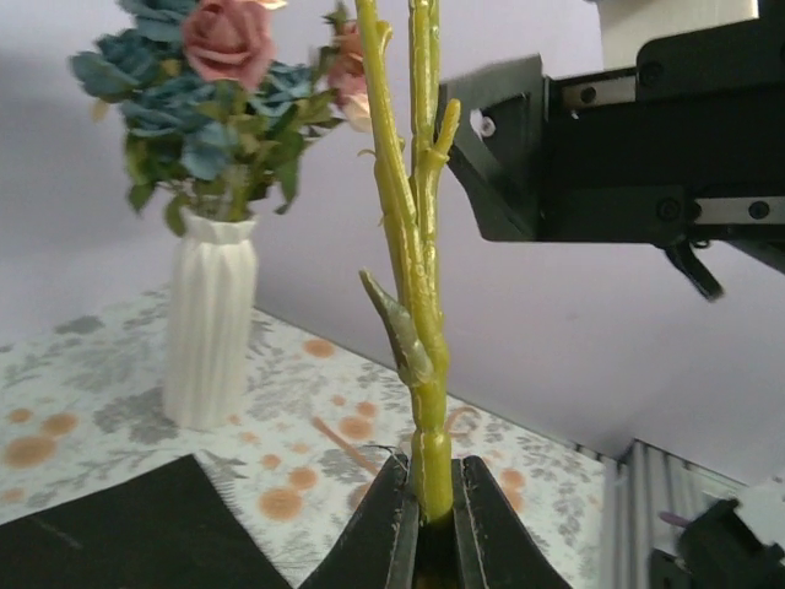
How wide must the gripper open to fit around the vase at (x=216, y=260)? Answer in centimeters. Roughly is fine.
8 cm
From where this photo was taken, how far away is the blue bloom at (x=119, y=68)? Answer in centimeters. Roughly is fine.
39 cm
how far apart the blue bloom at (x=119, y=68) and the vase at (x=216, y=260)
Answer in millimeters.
177 mm
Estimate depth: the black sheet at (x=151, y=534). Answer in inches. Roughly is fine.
18 in
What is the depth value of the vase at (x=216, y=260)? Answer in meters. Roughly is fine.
0.50 m
